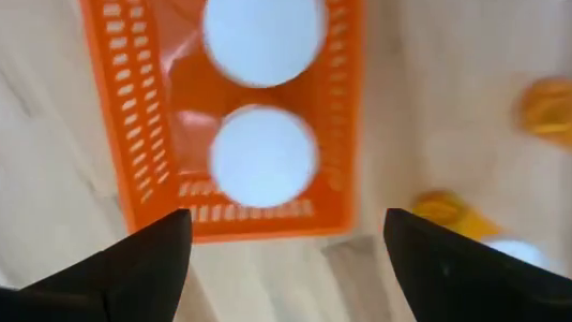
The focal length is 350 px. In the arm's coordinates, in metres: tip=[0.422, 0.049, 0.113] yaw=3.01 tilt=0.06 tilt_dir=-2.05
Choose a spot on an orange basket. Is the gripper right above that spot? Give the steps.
Orange basket: at (168, 97)
Spot straight below the gripper: (282, 179)
Offset right in the image ≈ -0.062 m
Offset up in the image ≈ 0.030 m
Image right, in the arm's axes = (cos(yaw), sin(yaw)) = (cos(3.01), sin(3.01)) = (-0.991, 0.131)
Image up, in the arm's axes = (-sin(yaw), cos(yaw)) = (-0.131, -0.991)
Move = offset right * image right + offset up * image up = -0.062 * (-0.991, 0.131) + 0.030 * (-0.131, -0.991) = (0.058, -0.038) m
New position = tip + move = (0.422, 0.049) + (0.058, -0.038) = (0.480, 0.011) m
Distance to move = sqrt(0.058^2 + (-0.038)^2) = 0.069 m
Lined up (within 0.02 m)? 0.069 >= 0.02, so no
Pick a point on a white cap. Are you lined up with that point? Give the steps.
White cap: at (264, 148)
Spot straight below the gripper: (282, 179)
Offset right in the image ≈ -0.008 m
Offset up in the image ≈ 0.014 m
Image right, in the arm's axes = (cos(yaw), sin(yaw)) = (cos(3.01), sin(3.01)) = (-0.991, 0.131)
Image up, in the arm's axes = (-sin(yaw), cos(yaw)) = (-0.131, -0.991)
Move = offset right * image right + offset up * image up = -0.008 * (-0.991, 0.131) + 0.014 * (-0.131, -0.991) = (0.006, -0.015) m
New position = tip + move = (0.422, 0.049) + (0.006, -0.015) = (0.428, 0.034) m
Distance to move = sqrt(0.006^2 + (-0.015)^2) = 0.016 m
Lined up (within 0.02 m)? 0.016 < 0.02, so yes
